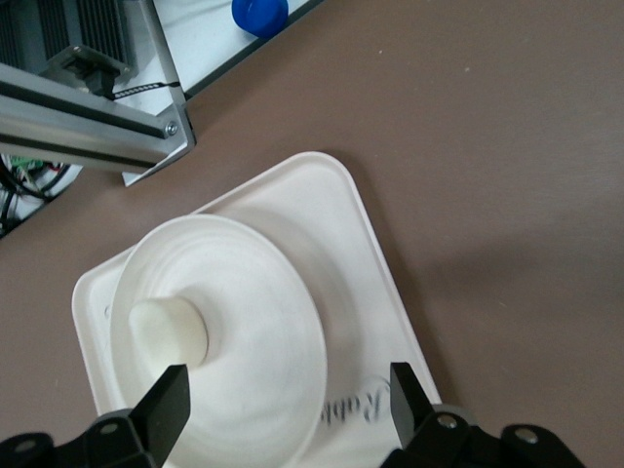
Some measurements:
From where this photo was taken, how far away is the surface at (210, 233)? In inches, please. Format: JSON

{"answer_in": 11.6}

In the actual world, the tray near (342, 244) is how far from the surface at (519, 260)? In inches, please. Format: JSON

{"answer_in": 4.2}

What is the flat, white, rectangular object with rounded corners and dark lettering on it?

A tray

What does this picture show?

A black gripper is over a brown surface where a round white plate holding a small pale rounded object sits on a white tray, with a metal frame and wires at the upper left.

